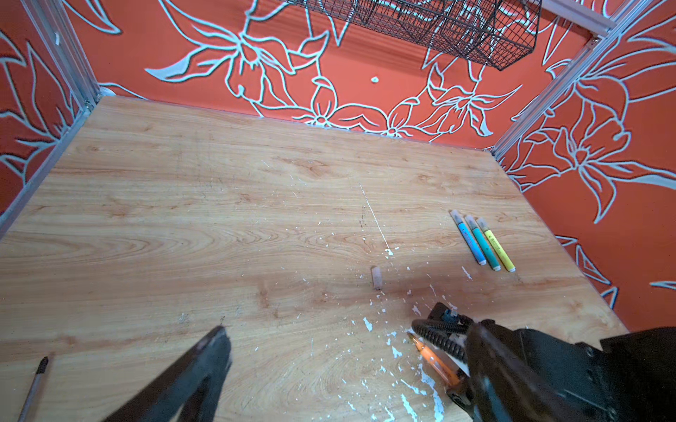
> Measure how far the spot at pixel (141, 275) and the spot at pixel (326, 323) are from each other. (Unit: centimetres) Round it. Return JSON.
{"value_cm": 27}
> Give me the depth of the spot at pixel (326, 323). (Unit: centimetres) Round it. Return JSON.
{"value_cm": 36}
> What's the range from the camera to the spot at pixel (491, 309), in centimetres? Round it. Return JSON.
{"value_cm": 46}
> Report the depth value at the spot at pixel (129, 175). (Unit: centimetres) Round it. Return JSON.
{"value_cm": 41}
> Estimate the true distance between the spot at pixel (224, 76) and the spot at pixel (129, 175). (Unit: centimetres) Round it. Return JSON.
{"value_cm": 28}
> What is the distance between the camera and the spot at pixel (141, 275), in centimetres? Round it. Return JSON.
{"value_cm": 33}
